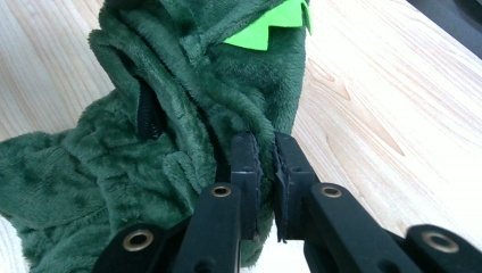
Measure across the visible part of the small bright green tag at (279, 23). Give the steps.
True size ≈ 3.3 cm
Opposite edges: (230, 43), (309, 12)
Size in the image = √((309 - 230)² + (43 - 12)²) = 85 px
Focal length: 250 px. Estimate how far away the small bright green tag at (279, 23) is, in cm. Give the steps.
Distance = focal length × true size / size in the image = 250 × 3.3 / 85 = 9.7 cm
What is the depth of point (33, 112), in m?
0.204
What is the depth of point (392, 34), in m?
0.295
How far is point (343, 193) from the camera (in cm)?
6.8
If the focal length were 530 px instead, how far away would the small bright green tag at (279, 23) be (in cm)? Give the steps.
Distance = focal length × true size / size in the image = 530 × 3.3 / 85 = 20.6 cm
